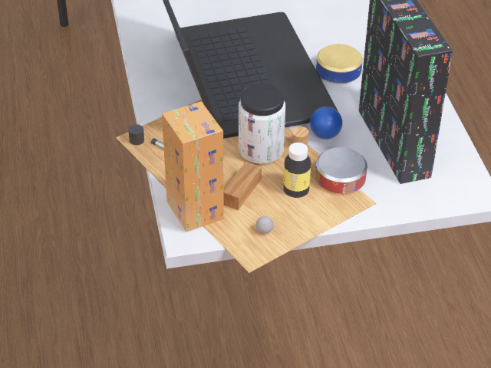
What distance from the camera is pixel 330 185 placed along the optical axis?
5.985ft

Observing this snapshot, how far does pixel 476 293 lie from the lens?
2886 mm

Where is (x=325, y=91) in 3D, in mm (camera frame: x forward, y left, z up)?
(2012, -145, 167)

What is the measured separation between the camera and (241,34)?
2.137m

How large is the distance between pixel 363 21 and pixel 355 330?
0.914m

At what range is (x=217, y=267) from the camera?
2.946 metres

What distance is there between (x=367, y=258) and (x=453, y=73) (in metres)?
0.875

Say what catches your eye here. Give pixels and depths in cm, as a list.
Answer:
- jar [261, 123]: 181.9 cm
- ball [326, 123]: 189.7 cm

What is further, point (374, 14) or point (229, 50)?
point (229, 50)

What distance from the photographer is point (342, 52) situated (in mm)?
2062

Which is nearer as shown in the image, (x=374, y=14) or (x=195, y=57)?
(x=374, y=14)

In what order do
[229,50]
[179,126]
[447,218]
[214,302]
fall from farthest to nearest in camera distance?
[214,302]
[229,50]
[447,218]
[179,126]

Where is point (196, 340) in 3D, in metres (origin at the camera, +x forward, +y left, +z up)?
(2.766, 0.123, -0.390)

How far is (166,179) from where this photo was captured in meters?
1.780

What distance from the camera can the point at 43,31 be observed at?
3.709m

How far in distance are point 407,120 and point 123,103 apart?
5.890 feet

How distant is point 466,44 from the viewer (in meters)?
3.673

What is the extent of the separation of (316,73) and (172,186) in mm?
435
